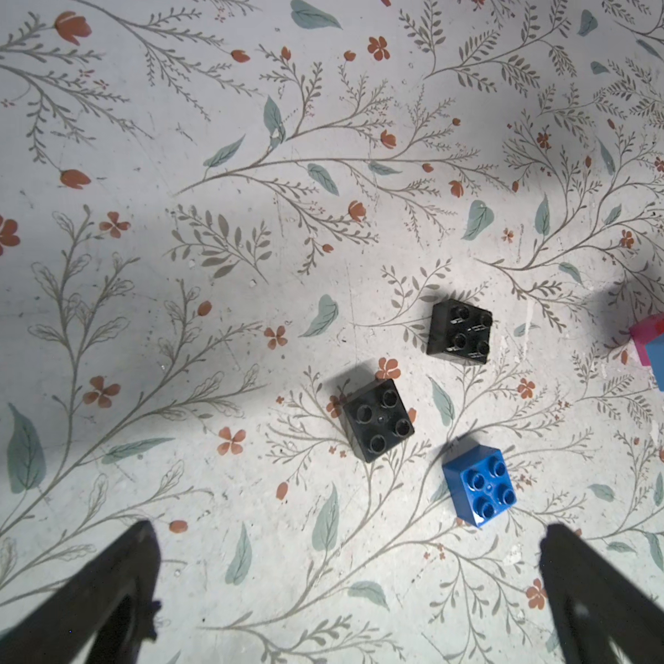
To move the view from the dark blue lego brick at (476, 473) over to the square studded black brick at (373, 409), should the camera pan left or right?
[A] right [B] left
B
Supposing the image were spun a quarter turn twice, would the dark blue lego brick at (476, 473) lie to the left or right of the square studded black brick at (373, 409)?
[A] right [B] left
B
